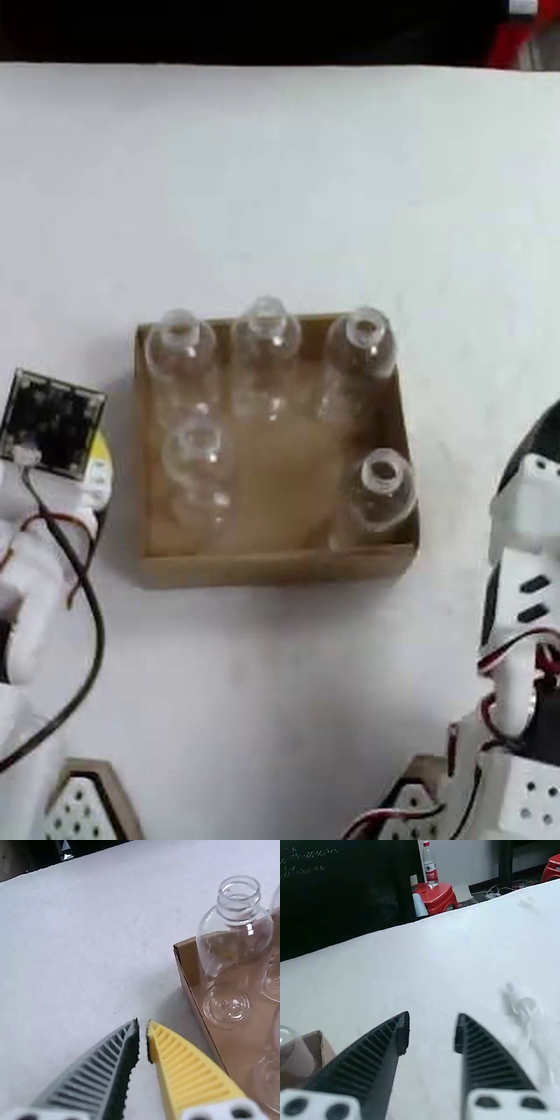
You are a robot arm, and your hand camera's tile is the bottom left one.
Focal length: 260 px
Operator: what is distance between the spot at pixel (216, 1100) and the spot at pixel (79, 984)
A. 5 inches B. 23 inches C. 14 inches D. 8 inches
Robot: D
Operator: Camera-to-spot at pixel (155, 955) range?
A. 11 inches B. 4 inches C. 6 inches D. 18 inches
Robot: A
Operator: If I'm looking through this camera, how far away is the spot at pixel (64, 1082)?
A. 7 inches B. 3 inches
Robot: B
